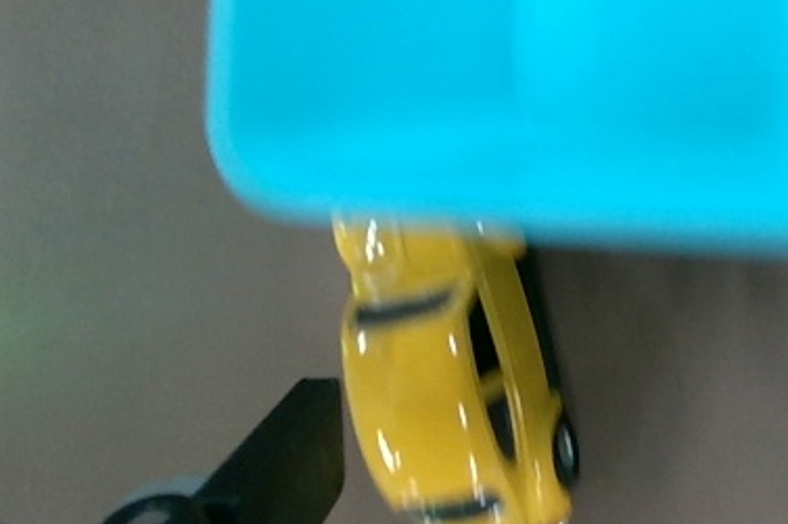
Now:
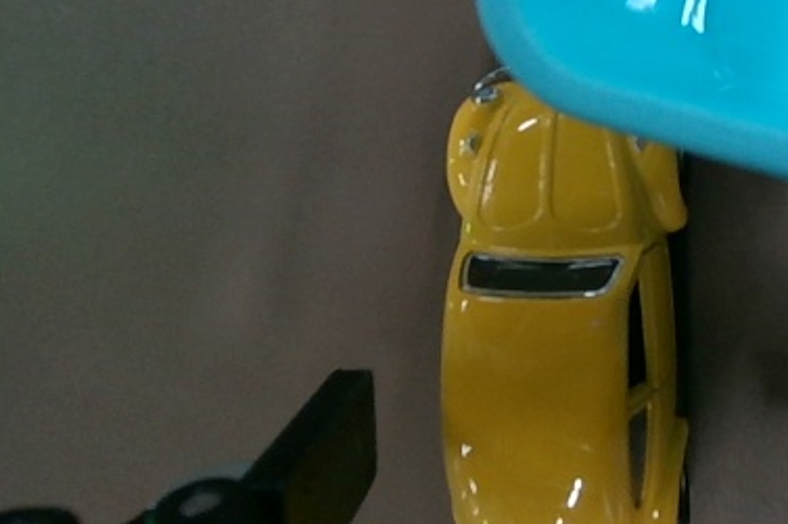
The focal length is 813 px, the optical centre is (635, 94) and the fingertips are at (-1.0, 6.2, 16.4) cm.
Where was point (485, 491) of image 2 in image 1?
[398, 474]
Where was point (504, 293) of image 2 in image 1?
[381, 327]
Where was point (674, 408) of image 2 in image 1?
[544, 384]
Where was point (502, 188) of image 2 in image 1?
[369, 248]
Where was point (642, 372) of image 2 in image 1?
[496, 366]
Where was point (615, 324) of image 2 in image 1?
[457, 337]
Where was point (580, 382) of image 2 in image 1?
[439, 385]
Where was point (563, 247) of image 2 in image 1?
[416, 284]
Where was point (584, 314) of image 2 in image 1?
[432, 334]
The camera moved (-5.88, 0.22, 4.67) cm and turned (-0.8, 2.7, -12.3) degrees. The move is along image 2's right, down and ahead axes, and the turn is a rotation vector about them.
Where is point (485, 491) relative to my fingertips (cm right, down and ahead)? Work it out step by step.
In image 1: (398, 474)
Lens distortion: small
Corrected for the turn = (398, 474) rotated by (0.8, -2.7, 12.3) degrees = (282, 403)
Parallax in x = 282 − 485 = -203 px
Pixels from centre = 282 − 635 = -353 px
Depth = (focal length × move right − pixels from centre × move ahead) / parallax = (813 × (-5.88) − (-353) × 4.67) / (-203) = (-4780.44 − (-1648.51)) / (-203) = -3131.93 / (-203) = 15.4 cm
Right of the camera = (x − centre x) × depth / focal length = (485 − 635) × 15.4 / 813 = -2.8 cm
Down from the camera = (y − centre y) × depth / focal length = (491 − 94) × 15.4 / 813 = 7.5 cm
From the fingertips = (right, down, depth) − fingertips = (-2.8, 7.5, 15.4) − (-1.0, 6.2, 16.4) = (-1.8, 1.3, -1.0) cm
Between the fingers? maybe
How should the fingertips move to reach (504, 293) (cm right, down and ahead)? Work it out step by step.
In image 1: (381, 327)
Lens distortion: small
Corrected for the turn = (381, 327) rotated by (0.8, -2.7, 12.3) degrees = (296, 254)
Parallax in x = 296 − 504 = -208 px
Pixels from centre = 296 − 635 = -339 px
Depth = (focal length × move right − pixels from centre × move ahead) / parallax = (813 × (-5.88) − (-339) × 4.67) / (-208) = (-4780.44 − (-1583.13)) / (-208) = -3197.31 / (-208) = 15.4 cm
Right of the camera = (x − centre x) × depth / focal length = (504 − 635) × 15.4 / 813 = -2.5 cm
Down from the camera = (y − centre y) × depth / focal length = (293 − 94) × 15.4 / 813 = 3.8 cm
From the fingertips = (right, down, depth) − fingertips = (-2.5, 3.8, 15.4) − (-1.0, 6.2, 16.4) = (-1.5, -2.4, -1.0) cm
Between the fingers? no
